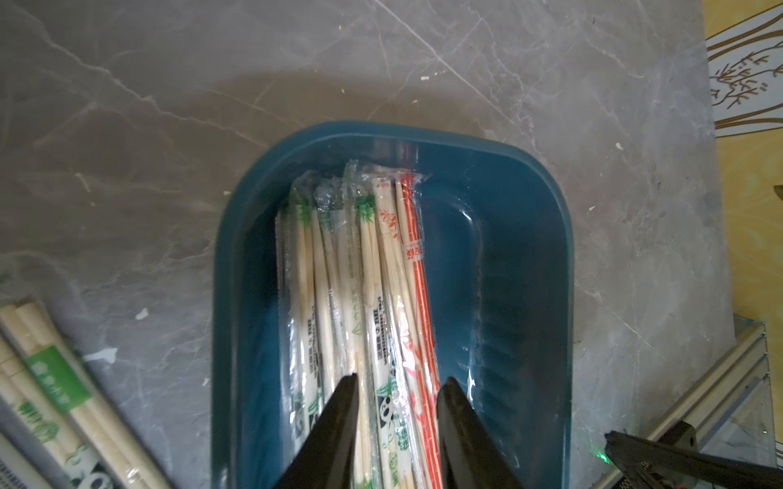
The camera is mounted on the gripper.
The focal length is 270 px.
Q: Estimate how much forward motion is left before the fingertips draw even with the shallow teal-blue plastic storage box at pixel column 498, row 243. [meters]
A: 0.096
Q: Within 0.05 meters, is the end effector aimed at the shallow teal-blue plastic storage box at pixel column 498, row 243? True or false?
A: false
